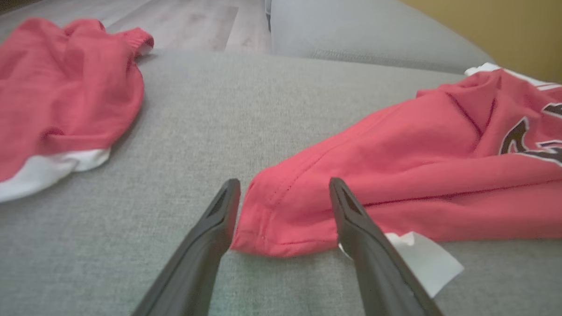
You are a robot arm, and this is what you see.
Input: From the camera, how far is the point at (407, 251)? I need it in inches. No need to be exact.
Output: I'd estimate 4 inches.
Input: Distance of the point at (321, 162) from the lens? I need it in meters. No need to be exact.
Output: Looks like 0.14 meters.
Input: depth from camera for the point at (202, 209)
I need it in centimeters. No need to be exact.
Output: Approximately 13 centimeters.
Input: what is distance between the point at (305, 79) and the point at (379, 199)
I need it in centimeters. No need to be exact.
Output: Just about 18 centimeters.
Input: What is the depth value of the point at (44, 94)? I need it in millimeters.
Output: Estimated at 154 millimeters.
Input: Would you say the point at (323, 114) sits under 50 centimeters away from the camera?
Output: yep
